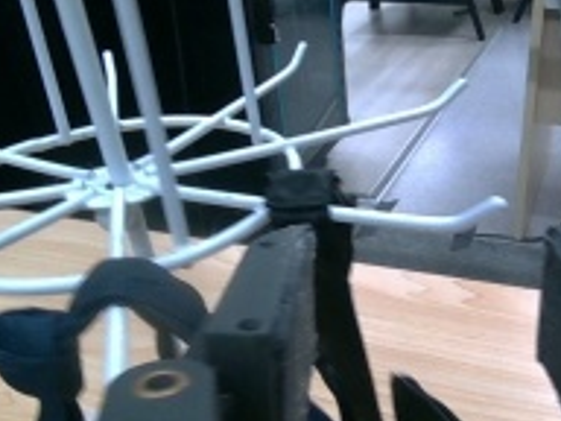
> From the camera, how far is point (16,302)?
approx. 0.497 m
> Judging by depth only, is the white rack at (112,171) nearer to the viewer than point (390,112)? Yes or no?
yes
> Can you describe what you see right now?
I see a white metal rack with curved-up arms standing on a light wooden surface, with dark straps and dark gripper parts in the foreground and a floor with furniture legs in the background.
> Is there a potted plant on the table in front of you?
No, there is no potted plant on the table.
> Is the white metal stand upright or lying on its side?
It is standing upright.
